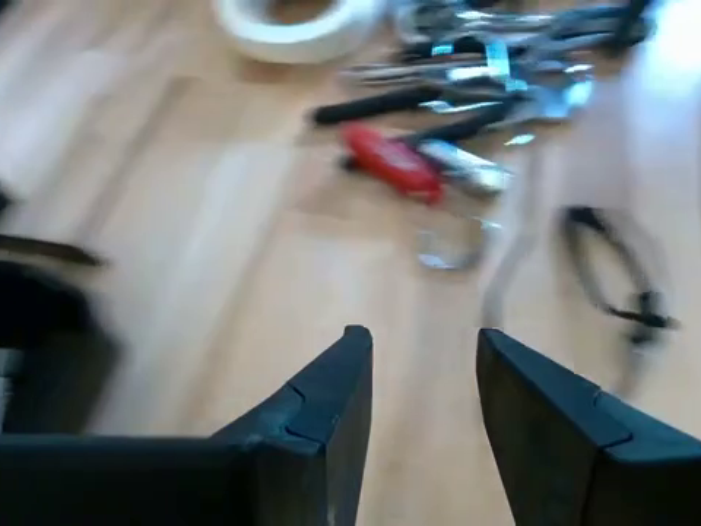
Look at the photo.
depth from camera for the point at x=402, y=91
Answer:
Maybe 34.1 cm.
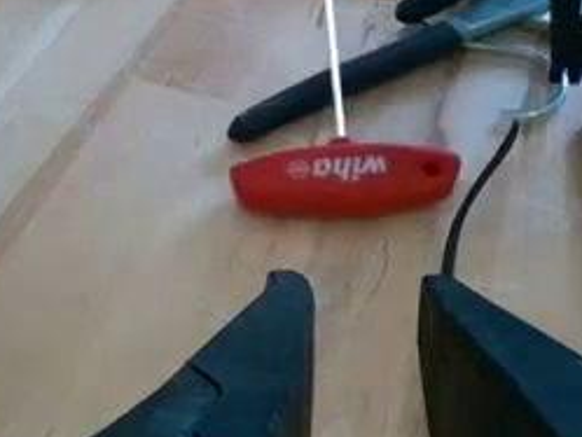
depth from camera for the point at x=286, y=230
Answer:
Maybe 25.8 cm.
